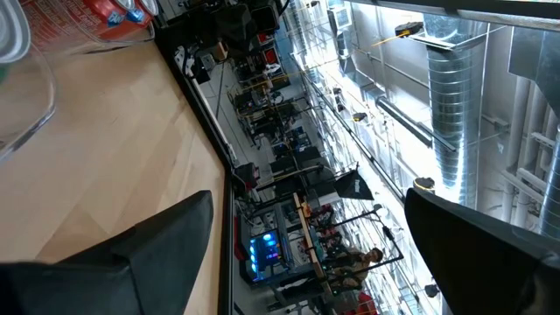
How far must the arm move sideways so the gripper is aligned with the red can at column 115, row 13? Measure in centimeters. Just the number. Count right as positive. -> -14.1
Q: Based on the wrist camera image, which vertical direction must the end effector shift to point directly at the red can at column 115, row 13? -> up
